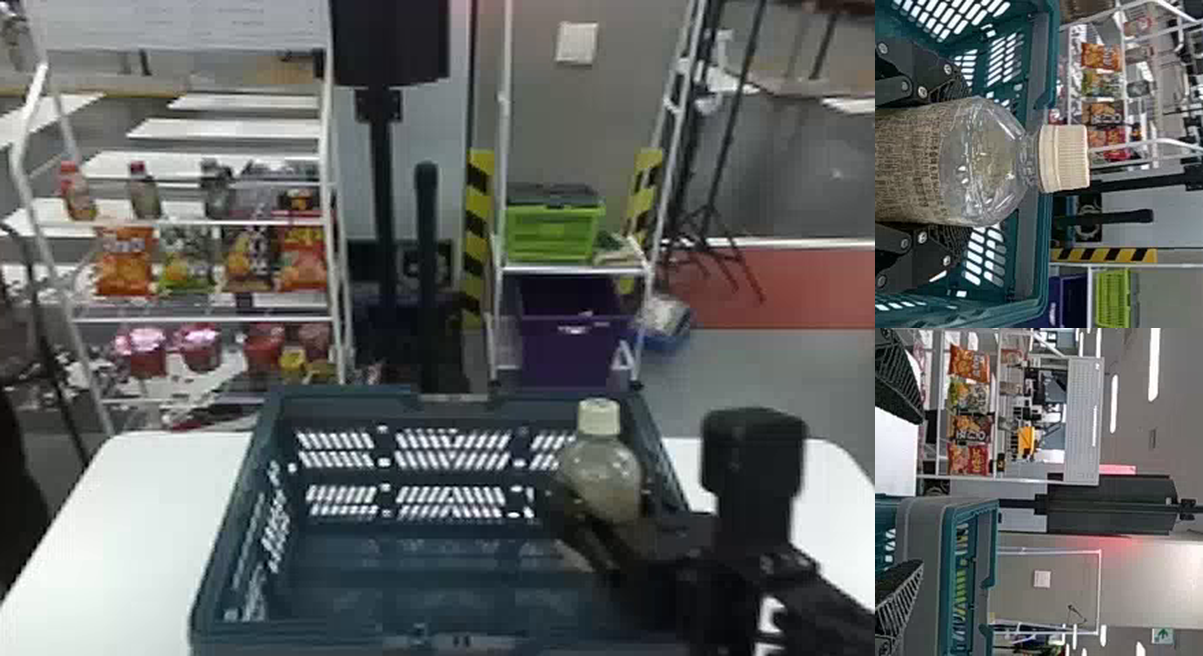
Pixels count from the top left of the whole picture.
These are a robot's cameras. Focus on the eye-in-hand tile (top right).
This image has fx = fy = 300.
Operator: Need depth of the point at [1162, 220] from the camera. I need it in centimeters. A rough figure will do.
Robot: Looks like 191cm.
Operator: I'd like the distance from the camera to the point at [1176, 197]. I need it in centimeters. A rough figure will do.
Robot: The point at [1176, 197] sits about 190cm away.
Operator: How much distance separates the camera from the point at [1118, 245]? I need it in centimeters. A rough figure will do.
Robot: Approximately 205cm.
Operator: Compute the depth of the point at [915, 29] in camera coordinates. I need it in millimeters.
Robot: 527mm, roughly.
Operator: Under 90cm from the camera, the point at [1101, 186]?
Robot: no
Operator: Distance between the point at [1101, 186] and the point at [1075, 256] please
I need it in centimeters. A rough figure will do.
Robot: Around 96cm, point to point.
